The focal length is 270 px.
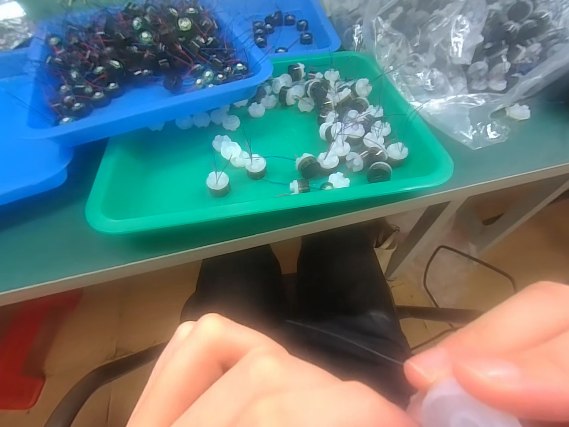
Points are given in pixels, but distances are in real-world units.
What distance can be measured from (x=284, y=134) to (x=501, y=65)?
11.82 inches

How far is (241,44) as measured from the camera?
0.335 m

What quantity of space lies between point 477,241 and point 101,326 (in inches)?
54.11

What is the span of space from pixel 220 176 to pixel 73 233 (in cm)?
15.2

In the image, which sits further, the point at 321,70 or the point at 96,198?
the point at 321,70

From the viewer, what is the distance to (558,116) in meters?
0.328

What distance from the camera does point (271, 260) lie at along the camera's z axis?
0.559 metres

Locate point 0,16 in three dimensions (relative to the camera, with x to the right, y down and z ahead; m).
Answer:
(-0.580, -0.402, 0.542)

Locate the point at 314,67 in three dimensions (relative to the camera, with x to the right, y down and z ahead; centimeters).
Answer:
(4.2, -20.4, 37.0)

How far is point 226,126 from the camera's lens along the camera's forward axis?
12.81 inches

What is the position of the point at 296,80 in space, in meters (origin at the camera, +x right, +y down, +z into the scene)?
(0.017, -0.184, 0.366)

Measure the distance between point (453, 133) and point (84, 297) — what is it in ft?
3.867

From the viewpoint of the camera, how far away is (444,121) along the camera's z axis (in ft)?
0.965

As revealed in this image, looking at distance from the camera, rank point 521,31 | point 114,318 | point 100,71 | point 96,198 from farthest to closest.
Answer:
1. point 114,318
2. point 521,31
3. point 100,71
4. point 96,198

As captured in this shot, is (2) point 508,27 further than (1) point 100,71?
Yes

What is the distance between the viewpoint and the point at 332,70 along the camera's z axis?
371 mm

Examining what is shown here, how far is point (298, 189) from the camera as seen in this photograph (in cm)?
24.7

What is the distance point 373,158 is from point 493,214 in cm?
78.6

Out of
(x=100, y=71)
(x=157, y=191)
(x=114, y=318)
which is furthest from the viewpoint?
(x=114, y=318)

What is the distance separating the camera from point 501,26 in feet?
1.163

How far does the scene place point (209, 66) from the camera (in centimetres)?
33.5

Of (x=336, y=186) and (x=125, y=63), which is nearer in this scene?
(x=336, y=186)

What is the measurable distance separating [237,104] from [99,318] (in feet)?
3.381
